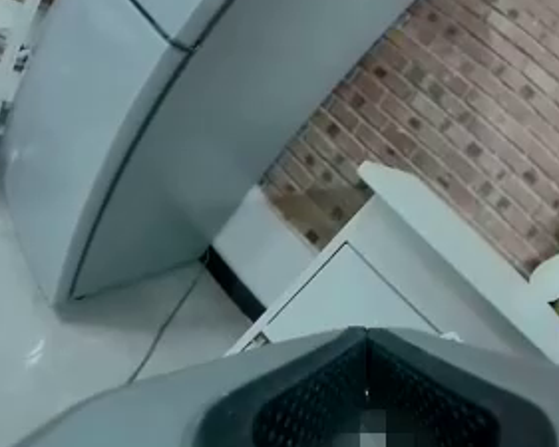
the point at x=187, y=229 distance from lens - 91.0 cm
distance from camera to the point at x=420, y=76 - 75.5 cm
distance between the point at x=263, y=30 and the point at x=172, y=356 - 82.0 cm
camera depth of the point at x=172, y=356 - 82.1 cm
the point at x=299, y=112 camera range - 80.9 cm
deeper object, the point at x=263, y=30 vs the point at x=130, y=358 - the point at x=130, y=358
